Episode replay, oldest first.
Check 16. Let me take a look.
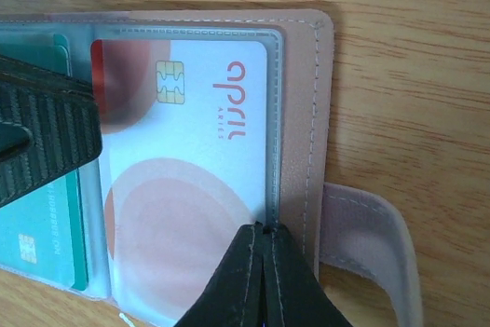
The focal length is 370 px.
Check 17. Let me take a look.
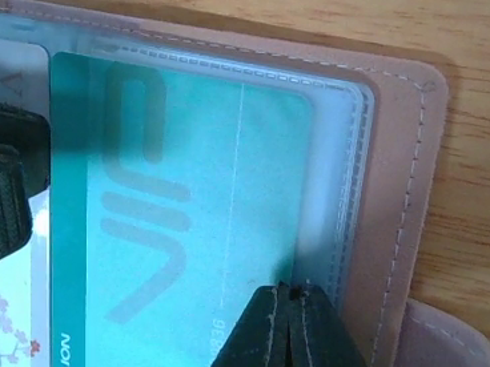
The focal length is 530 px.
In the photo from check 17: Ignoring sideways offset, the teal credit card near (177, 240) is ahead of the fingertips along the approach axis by 0.4 in.
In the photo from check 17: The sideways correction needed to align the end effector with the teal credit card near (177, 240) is 0.8 in to the left.
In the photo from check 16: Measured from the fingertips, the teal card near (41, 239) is 3.2 in away.
